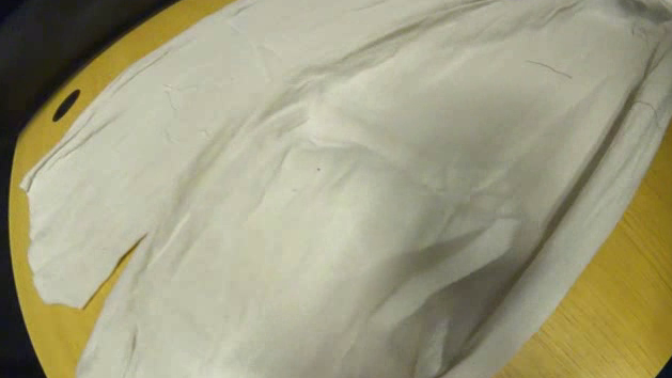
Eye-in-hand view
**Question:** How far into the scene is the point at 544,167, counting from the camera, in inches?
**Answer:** 6.2

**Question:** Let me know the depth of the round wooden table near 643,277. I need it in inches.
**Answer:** 4.9

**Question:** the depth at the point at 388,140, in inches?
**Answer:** 7.3

